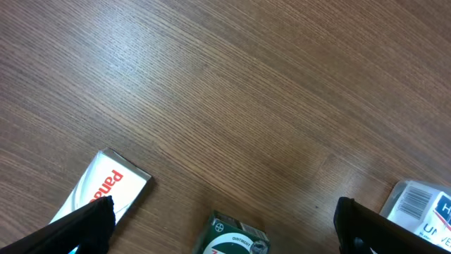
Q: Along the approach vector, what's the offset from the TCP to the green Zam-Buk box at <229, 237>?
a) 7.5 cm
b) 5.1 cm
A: a)
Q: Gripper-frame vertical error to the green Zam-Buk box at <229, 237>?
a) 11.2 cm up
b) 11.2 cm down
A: b)
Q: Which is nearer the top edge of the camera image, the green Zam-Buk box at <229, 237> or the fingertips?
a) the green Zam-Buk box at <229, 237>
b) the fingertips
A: b)
